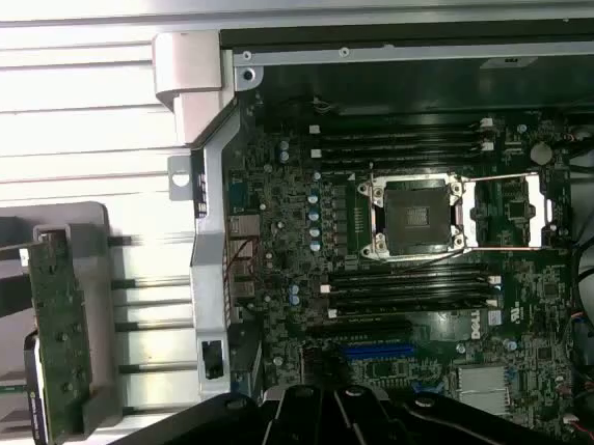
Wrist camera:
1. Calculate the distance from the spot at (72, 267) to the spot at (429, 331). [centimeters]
Approximately 31.0 centimeters.
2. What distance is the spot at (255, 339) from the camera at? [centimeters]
Approximately 32.6 centimeters.
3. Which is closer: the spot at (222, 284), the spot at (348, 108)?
The spot at (222, 284).
